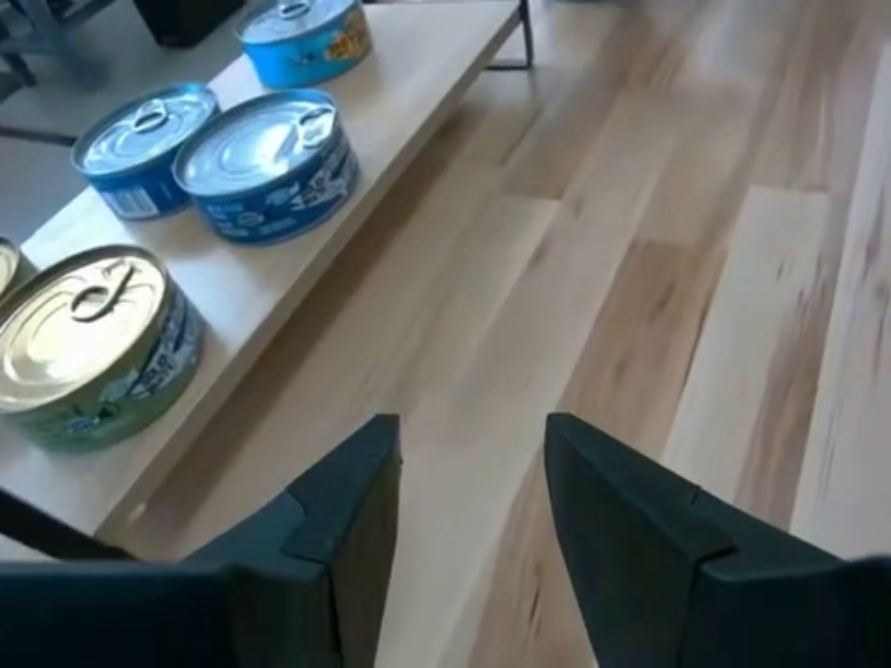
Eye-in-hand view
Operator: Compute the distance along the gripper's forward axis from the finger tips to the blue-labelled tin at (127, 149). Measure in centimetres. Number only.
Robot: 23.7
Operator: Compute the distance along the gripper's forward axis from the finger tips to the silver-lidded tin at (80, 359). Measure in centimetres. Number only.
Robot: 10.6
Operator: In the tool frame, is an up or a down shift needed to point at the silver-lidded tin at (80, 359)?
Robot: down
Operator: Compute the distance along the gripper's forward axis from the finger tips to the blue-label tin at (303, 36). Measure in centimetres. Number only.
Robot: 30.7
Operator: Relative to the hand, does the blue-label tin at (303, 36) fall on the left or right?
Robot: left
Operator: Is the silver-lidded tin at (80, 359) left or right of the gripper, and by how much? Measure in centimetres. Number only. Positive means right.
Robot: -13.6
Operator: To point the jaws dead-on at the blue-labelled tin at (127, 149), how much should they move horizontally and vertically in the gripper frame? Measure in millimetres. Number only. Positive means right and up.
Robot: (-170, 42)
